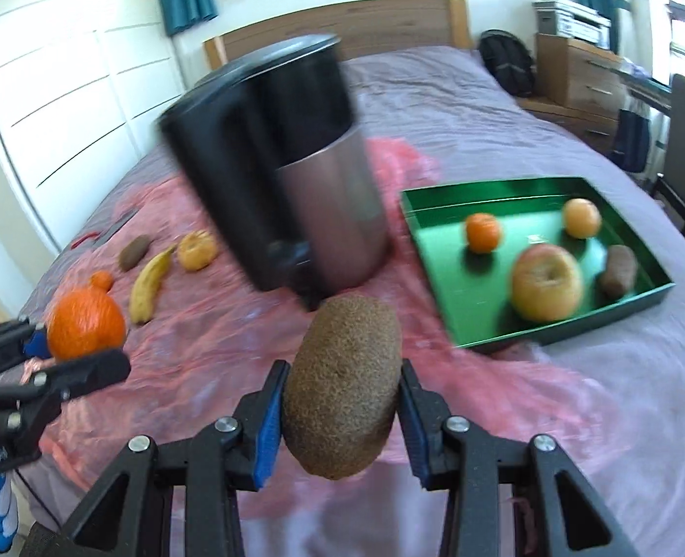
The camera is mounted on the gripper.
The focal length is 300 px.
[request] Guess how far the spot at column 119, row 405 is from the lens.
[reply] Around 22.0 centimetres.
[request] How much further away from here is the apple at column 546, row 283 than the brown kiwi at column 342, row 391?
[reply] Around 11.0 centimetres.
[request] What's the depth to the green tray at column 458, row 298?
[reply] Around 26.2 centimetres.
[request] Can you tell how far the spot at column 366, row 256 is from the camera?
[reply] Around 28.6 centimetres.
